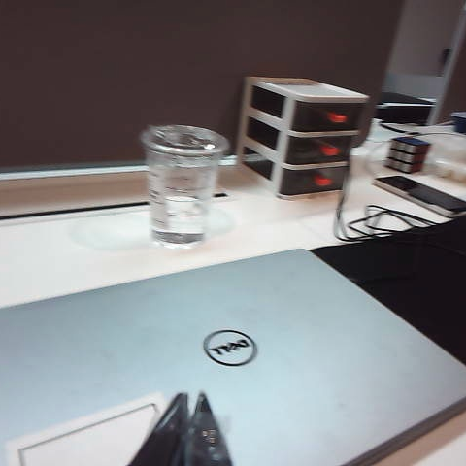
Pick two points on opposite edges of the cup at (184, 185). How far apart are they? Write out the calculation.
Real size ~ 13.6 cm
Endpoints: (184, 125), (184, 247)
Apparent size = 247 - 125 = 122 px
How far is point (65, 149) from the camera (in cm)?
64.7
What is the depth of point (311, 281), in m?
0.43
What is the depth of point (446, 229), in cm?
63.0
